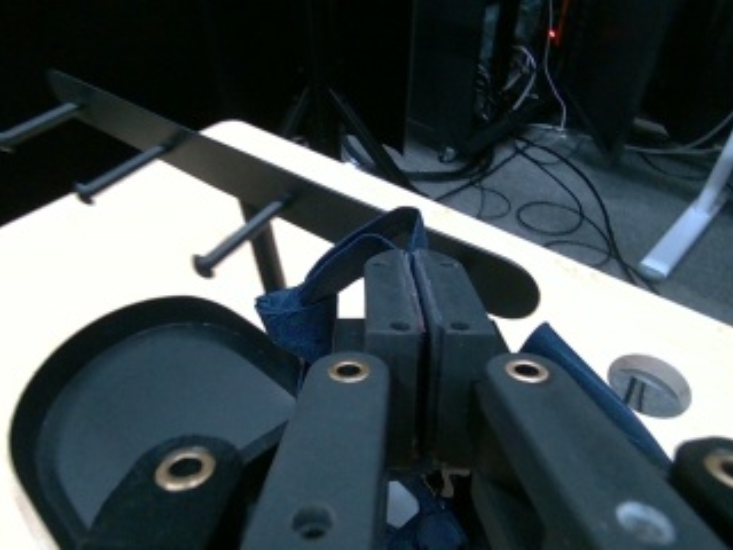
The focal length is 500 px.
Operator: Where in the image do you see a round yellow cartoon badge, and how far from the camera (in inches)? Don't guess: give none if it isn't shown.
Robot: none
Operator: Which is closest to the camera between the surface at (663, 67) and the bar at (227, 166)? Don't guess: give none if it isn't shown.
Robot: The bar at (227, 166)
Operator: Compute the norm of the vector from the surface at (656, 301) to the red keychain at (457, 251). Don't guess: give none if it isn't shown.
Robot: none
